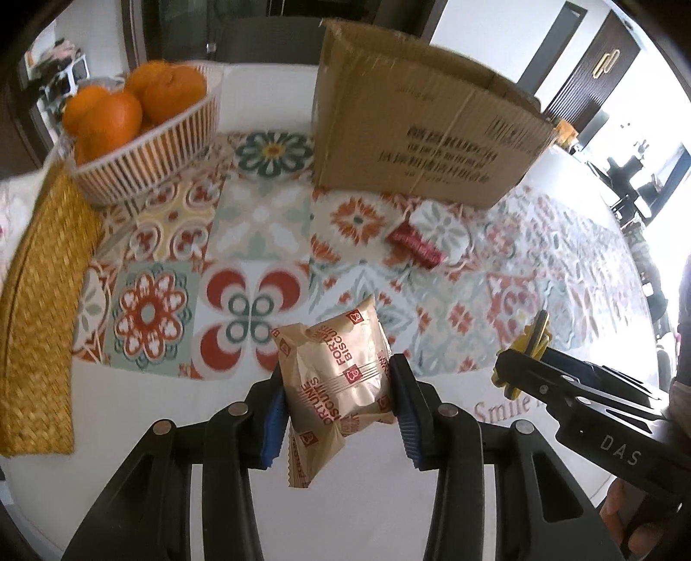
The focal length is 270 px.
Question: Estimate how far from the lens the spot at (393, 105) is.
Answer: Looks like 16.3 cm.

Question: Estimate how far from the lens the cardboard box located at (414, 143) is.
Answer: Looks like 20.0 cm.

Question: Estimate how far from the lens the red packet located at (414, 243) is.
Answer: Looks like 23.1 cm.

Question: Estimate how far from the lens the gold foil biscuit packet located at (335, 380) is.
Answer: Looks like 8.8 cm.

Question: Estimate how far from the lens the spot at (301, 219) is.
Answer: Looks like 23.9 cm.

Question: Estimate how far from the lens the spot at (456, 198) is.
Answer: Looks like 28.0 cm.

